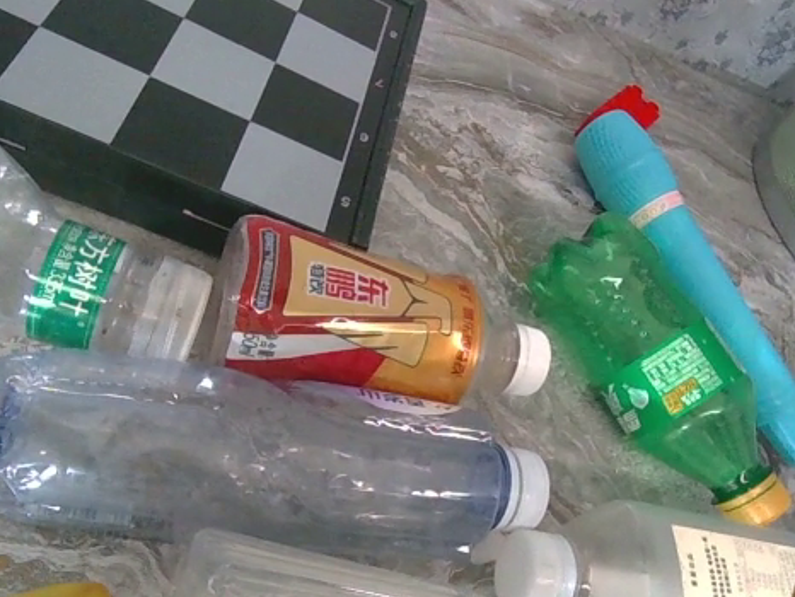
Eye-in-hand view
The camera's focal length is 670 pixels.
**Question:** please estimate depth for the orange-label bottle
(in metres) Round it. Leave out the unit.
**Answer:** 0.23

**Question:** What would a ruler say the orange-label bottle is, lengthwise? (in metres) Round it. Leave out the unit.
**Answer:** 0.09

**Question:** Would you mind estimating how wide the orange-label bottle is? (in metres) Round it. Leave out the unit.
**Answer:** 0.05

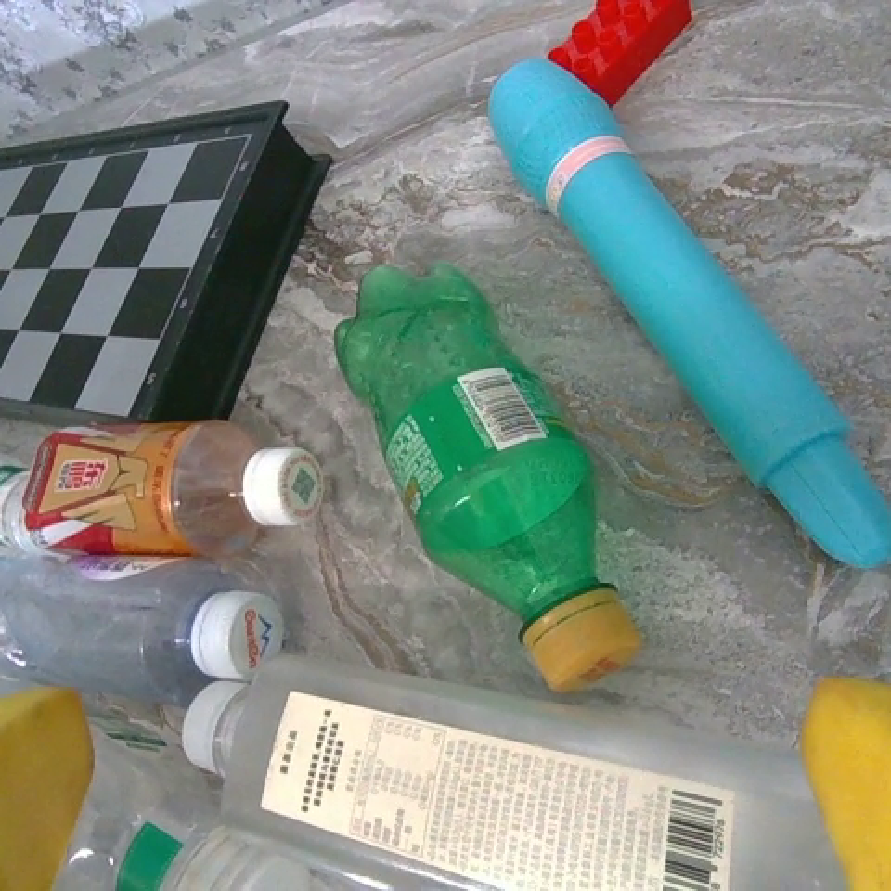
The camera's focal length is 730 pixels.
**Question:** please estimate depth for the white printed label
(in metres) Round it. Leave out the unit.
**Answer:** 0.18

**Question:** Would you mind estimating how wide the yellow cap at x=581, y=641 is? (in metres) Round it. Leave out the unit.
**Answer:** 0.03

